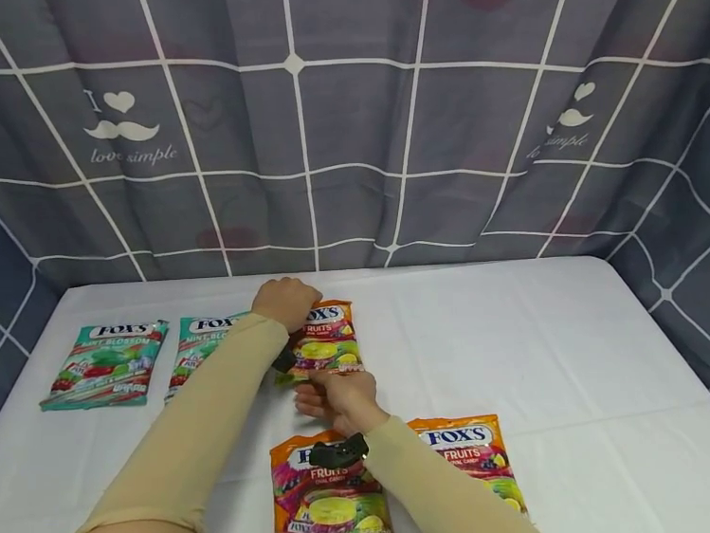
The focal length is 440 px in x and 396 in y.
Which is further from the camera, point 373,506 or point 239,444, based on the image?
point 239,444

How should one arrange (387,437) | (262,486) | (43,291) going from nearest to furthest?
1. (387,437)
2. (262,486)
3. (43,291)

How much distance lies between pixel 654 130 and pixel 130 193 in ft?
2.56

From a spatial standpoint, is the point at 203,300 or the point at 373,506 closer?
the point at 373,506

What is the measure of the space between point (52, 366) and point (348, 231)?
1.641 ft

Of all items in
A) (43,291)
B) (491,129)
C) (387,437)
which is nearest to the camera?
(387,437)

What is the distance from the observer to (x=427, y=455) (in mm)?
434

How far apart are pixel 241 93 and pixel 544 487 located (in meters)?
0.65

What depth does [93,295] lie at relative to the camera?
2.534ft

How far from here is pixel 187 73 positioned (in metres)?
0.52

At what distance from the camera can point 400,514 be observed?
49.9cm

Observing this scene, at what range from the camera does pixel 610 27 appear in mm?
515

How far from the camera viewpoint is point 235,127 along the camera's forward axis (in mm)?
571

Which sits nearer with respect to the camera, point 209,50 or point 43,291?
point 209,50

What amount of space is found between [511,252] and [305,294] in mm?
425

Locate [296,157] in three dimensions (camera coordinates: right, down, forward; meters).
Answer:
(-0.082, -0.168, 0.614)

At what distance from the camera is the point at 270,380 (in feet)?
2.07

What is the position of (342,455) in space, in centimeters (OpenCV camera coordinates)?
(-1.3, 21.7, 45.4)

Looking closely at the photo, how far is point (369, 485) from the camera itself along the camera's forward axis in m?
0.52

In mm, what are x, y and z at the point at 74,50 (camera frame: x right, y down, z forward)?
(-310, -266, 496)

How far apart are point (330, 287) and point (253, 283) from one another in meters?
0.14

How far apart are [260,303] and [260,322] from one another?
0.217ft

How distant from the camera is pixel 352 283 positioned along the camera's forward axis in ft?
2.67
